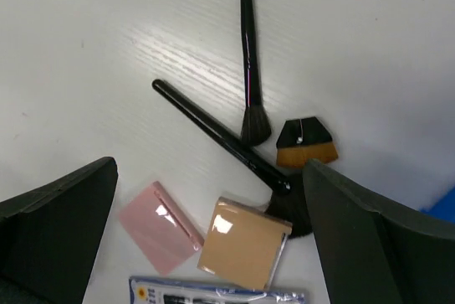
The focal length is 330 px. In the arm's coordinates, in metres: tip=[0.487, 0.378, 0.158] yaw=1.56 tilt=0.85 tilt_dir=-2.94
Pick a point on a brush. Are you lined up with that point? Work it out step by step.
Brush: pixel (256, 133)
Spot straight below the gripper: (250, 139)
Error right in the picture ~ 0.005 m
Error up in the picture ~ 0.005 m
Picture right, in the arm's axes = (cos(yaw), sin(yaw)) = (cos(1.56), sin(1.56)) = (0.011, 1.000)
Picture up, in the arm's axes = (-sin(yaw), cos(yaw)) = (-1.000, 0.011)
Move = error right * picture right + error up * picture up = 0.005 * (0.011, 1.000) + 0.005 * (-1.000, 0.011) = (-0.005, 0.005) m
Target = tip + move = (0.487, 0.378) + (-0.005, 0.005) = (0.482, 0.383) m
Length of the move = sqrt((-0.005)**2 + 0.005**2) = 0.007 m
Lined up (within 0.02 m)? 0.007 < 0.02, so yes
